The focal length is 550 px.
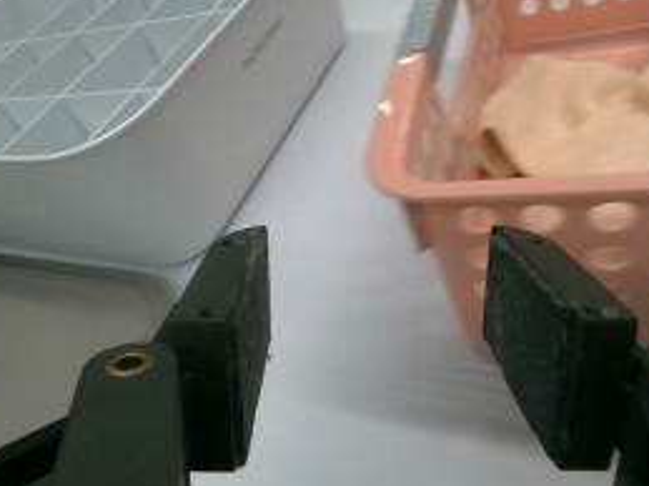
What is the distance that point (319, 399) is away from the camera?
19.3 cm

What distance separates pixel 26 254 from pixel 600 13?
335 mm

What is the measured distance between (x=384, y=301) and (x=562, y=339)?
0.14 meters

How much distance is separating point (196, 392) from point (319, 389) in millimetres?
127

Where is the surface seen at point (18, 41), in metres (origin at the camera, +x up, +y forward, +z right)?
(0.171, 0.462, -0.259)

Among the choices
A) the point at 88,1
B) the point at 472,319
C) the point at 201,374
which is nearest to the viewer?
the point at 201,374

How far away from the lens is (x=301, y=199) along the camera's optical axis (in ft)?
0.89

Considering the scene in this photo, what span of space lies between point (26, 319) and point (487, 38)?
0.860ft

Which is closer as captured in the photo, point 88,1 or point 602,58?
point 602,58

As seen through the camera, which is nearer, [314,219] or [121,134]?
[121,134]

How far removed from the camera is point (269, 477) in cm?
17.9

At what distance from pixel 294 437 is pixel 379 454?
31 mm

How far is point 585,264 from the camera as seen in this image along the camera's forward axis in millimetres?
133

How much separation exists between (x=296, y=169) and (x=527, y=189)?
18.3 cm

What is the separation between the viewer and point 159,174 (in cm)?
22.9

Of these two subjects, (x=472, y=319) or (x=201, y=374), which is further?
(x=472, y=319)

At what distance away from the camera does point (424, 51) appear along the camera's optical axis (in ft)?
0.56

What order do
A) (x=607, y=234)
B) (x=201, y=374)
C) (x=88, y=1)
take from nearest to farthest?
(x=201, y=374)
(x=607, y=234)
(x=88, y=1)

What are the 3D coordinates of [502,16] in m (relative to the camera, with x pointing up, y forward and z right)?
(0.119, 0.282, 0.093)

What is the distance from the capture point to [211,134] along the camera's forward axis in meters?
0.25

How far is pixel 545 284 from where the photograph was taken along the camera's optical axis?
0.08 meters

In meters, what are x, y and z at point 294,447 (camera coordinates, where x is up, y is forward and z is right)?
(-0.069, 0.184, -0.010)

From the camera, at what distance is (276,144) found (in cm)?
30.3
